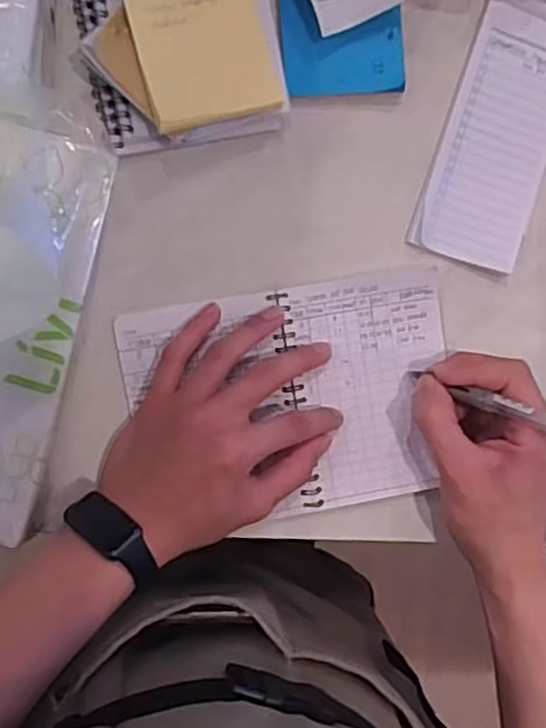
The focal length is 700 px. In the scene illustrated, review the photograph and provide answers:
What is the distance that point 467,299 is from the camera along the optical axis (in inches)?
18.54

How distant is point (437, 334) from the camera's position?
0.46 metres

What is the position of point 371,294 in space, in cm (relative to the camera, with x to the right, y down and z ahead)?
(6.3, -4.5, 45.6)

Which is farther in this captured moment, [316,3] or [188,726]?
[316,3]

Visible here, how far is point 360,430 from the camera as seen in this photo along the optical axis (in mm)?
458

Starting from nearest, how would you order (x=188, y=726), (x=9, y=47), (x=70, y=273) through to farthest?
(x=188, y=726)
(x=9, y=47)
(x=70, y=273)

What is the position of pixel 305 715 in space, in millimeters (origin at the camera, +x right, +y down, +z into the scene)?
(16, 176, 342)

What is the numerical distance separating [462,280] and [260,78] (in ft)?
0.59

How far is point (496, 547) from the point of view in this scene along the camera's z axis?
41.0cm

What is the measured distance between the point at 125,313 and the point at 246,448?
0.416 ft

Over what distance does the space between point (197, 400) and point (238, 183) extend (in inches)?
5.80

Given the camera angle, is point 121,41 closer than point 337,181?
Yes

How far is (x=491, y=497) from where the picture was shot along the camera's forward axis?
0.41 m

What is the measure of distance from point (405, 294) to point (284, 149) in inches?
4.76

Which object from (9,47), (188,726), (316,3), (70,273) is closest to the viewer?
(188,726)

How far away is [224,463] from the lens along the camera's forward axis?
0.39 metres

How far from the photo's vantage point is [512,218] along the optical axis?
466mm

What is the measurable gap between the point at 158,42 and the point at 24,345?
187mm

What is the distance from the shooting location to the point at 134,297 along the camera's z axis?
44.8cm

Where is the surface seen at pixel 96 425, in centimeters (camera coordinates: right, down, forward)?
(-11.3, 4.0, 44.2)

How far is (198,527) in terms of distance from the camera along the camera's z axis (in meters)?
0.40

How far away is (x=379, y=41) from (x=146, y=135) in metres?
0.16

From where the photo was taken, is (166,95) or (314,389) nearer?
(166,95)
